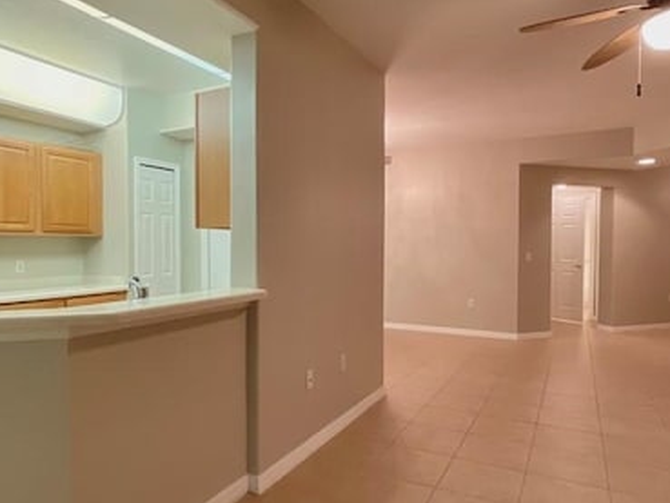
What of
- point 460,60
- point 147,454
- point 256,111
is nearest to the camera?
point 147,454

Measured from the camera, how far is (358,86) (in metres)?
3.38

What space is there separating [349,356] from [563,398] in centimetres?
190

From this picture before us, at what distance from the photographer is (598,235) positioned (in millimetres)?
7013

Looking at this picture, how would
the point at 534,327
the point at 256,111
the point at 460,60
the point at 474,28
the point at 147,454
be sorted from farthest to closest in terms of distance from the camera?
the point at 534,327 → the point at 460,60 → the point at 474,28 → the point at 256,111 → the point at 147,454

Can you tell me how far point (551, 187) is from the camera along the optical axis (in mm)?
6386

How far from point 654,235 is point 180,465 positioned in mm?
7269

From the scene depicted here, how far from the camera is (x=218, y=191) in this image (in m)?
2.73

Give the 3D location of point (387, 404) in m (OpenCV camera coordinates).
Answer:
(0.40, 1.19, 3.70)

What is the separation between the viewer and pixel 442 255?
261 inches

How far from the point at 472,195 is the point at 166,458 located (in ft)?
17.7

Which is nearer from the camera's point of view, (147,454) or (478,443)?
(147,454)

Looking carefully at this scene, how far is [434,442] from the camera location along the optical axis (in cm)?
300

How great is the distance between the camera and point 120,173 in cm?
421

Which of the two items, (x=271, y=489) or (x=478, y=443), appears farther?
(x=478, y=443)

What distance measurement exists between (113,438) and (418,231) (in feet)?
18.2

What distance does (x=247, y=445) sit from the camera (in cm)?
240

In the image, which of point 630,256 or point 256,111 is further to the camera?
point 630,256

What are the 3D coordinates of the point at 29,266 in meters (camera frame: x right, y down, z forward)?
(-2.65, 0.13, 4.03)

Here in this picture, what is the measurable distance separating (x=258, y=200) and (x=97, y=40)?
6.26ft

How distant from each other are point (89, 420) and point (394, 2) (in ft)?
8.16

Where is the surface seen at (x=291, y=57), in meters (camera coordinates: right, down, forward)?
(-0.25, -1.06, 2.62)

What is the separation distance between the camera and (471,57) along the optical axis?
342 cm
